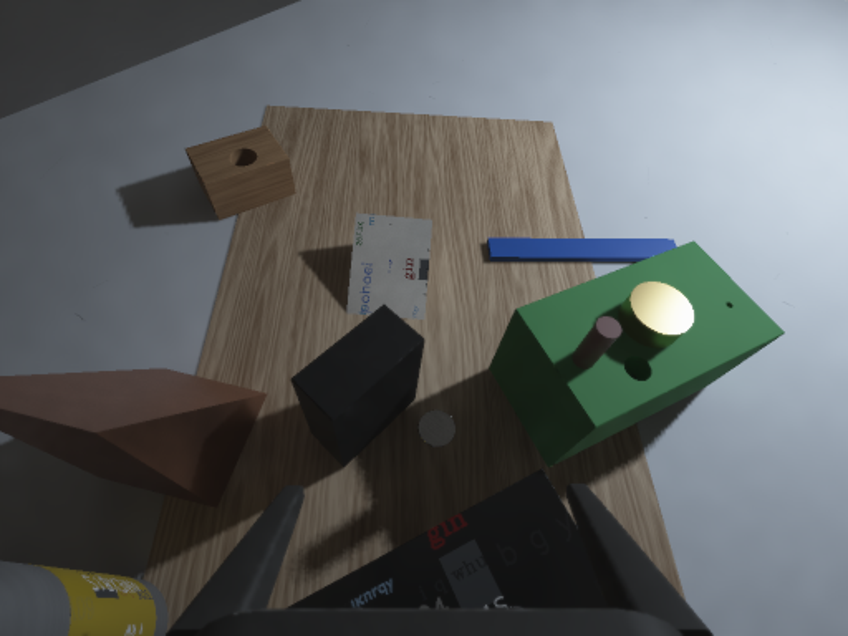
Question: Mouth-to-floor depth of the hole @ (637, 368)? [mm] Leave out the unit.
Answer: 15

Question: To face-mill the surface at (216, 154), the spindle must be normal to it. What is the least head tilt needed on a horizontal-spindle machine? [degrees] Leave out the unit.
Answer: 90

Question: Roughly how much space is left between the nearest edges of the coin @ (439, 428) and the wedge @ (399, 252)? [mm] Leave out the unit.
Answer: 71

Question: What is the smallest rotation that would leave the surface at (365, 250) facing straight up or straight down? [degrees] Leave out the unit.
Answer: 27

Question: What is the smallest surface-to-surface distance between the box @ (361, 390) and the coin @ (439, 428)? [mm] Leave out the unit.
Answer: 12

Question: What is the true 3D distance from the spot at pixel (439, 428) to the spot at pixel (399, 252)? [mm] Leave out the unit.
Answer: 133

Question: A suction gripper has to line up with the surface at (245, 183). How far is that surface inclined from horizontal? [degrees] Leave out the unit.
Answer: 90

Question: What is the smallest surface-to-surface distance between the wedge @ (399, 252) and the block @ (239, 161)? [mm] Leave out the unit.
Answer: 78

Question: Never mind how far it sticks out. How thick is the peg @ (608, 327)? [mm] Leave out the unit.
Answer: 12

